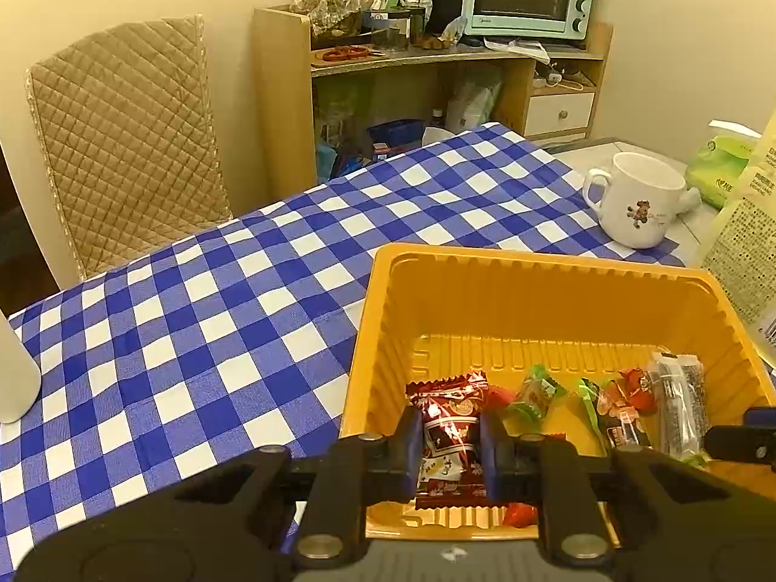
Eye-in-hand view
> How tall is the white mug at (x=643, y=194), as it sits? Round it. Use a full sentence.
As it sits, the white mug at (x=643, y=194) is 3 inches tall.
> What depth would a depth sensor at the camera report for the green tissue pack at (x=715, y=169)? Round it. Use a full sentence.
The distance between the camera and the green tissue pack at (x=715, y=169) comes out to 22 inches.
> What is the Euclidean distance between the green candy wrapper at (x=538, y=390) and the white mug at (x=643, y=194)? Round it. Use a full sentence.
The vector from the green candy wrapper at (x=538, y=390) to the white mug at (x=643, y=194) has a length of 10 inches.
